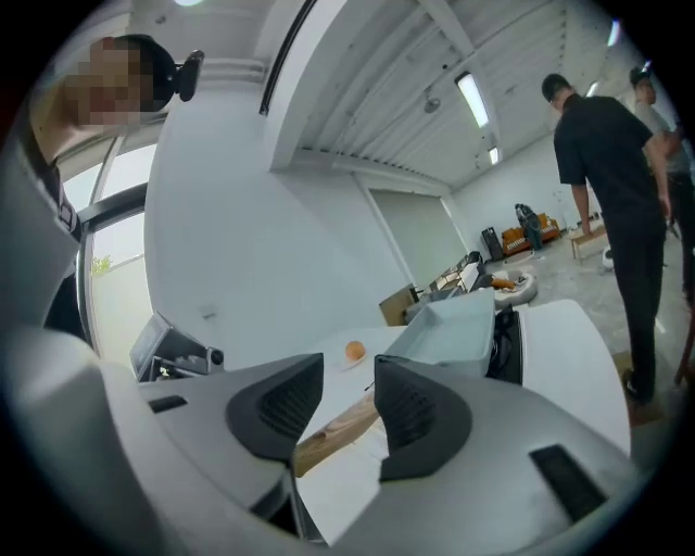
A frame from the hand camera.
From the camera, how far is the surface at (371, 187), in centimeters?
247.3 cm, roughly.
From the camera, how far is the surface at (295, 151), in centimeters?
155.3 cm, roughly.
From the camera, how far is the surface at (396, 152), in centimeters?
229.7 cm, roughly.
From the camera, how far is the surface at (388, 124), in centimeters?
163.2 cm, roughly.
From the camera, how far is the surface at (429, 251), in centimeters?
310.6 cm, roughly.
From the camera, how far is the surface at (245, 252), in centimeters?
111.9 cm, roughly.
